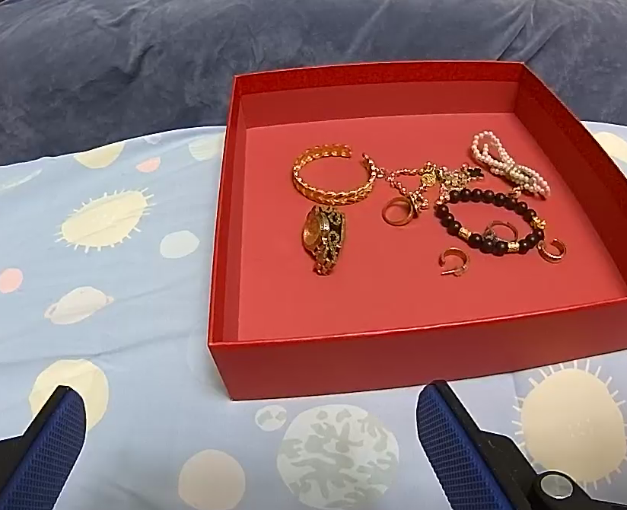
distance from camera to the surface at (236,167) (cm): 29.6
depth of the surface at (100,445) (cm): 19.2
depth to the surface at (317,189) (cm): 30.1
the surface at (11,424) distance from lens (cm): 19.5
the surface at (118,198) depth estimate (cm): 31.6
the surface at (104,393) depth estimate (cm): 21.1
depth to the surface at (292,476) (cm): 18.5
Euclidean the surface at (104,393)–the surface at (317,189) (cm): 17.8
